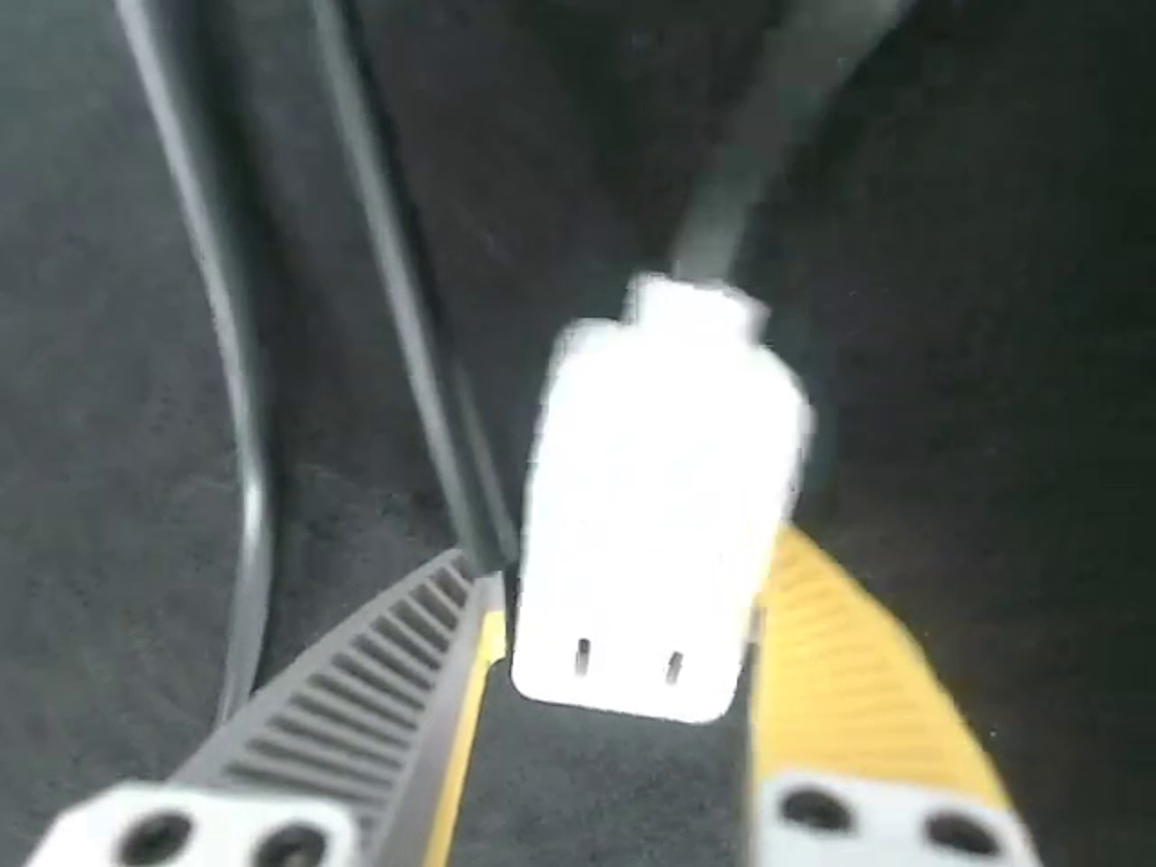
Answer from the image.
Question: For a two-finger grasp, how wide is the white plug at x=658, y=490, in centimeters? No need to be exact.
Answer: Measured across, the white plug at x=658, y=490 comes to 3 centimeters.

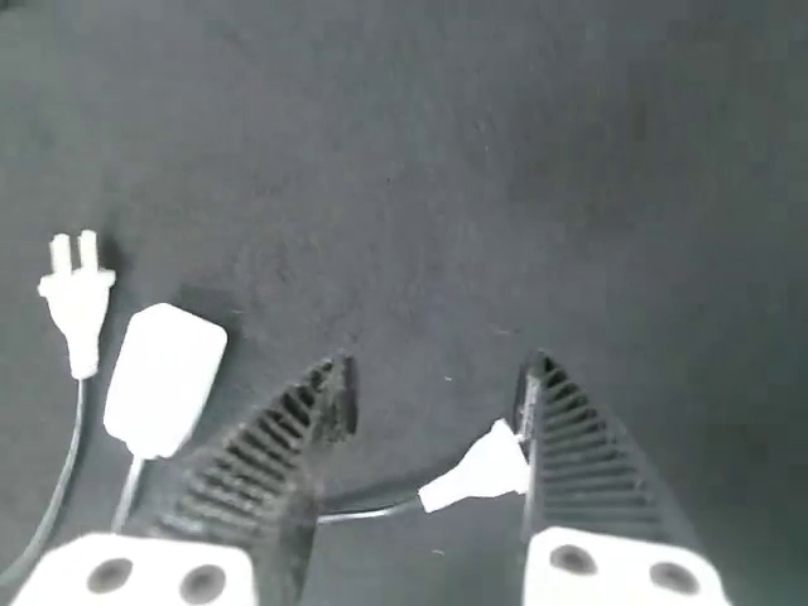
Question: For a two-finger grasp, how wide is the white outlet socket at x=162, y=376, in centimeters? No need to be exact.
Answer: Measured across, the white outlet socket at x=162, y=376 comes to 3 centimeters.

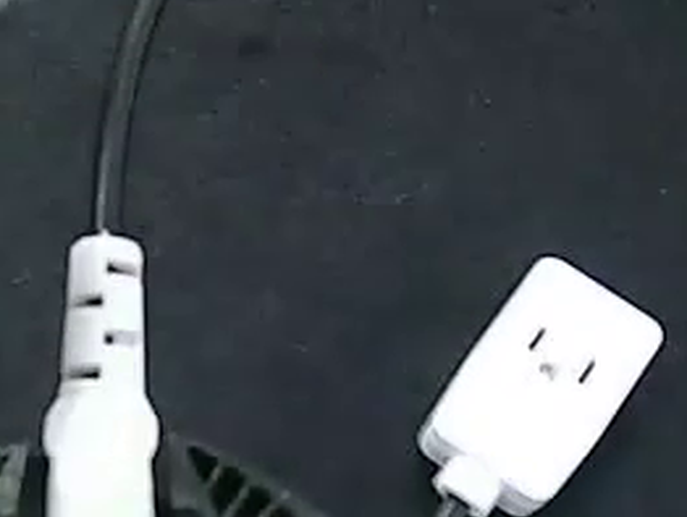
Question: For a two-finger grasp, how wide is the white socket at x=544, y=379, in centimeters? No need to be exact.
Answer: Measured across, the white socket at x=544, y=379 comes to 3 centimeters.

